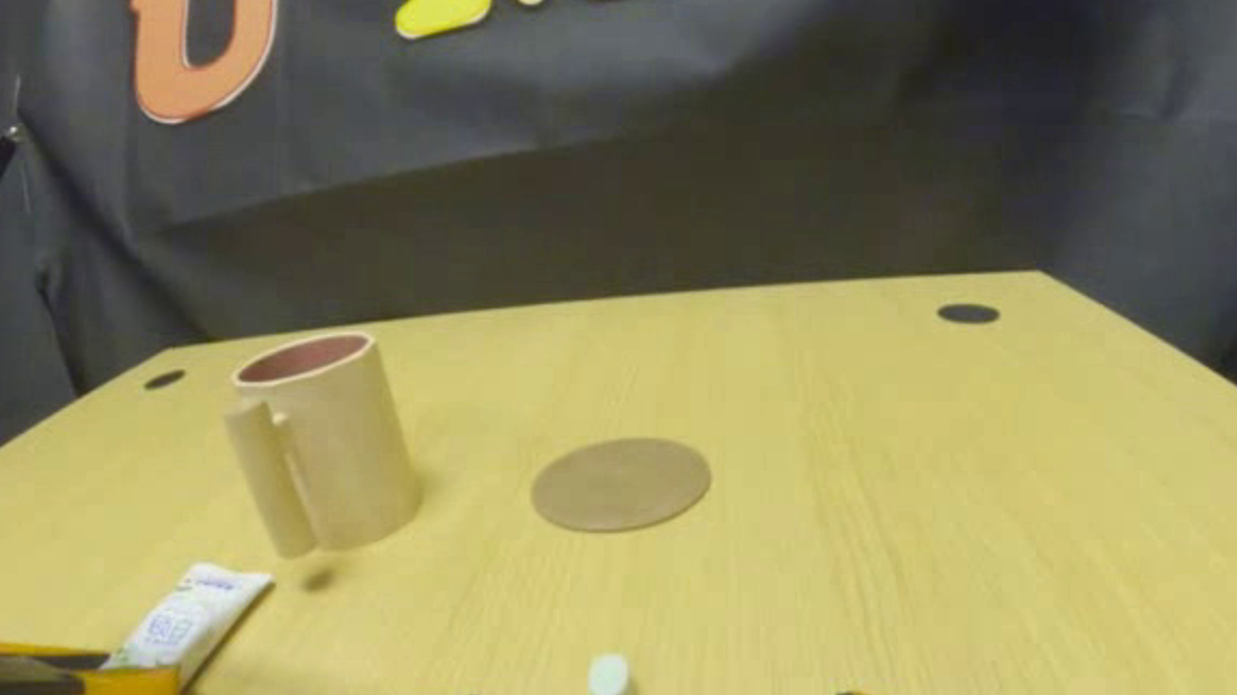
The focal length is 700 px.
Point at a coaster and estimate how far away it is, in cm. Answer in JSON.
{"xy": [622, 484], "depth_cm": 34.0}
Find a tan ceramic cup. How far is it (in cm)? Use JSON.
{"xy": [316, 434], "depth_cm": 28.6}
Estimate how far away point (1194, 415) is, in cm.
31.9
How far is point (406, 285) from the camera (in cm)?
71.6
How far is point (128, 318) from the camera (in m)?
0.806
